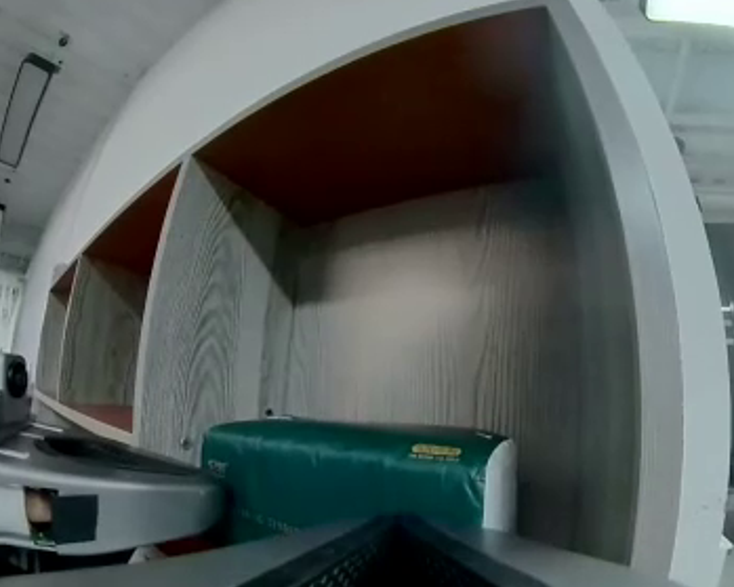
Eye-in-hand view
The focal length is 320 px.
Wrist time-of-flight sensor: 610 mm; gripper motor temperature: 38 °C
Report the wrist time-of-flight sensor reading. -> 610 mm
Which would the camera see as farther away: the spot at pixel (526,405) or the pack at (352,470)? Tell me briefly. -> The spot at pixel (526,405) is further.
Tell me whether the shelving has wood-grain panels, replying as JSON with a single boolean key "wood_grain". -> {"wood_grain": true}
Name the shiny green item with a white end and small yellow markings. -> A green plastic-wrapped pack
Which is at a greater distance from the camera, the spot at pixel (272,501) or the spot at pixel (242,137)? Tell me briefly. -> That would be the spot at pixel (242,137).
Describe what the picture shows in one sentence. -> A wide-angle view shows a shiny green package in front of a white-edged shelving unit with wood-grain compartments, with grey robot or gripper parts at the lower edge.
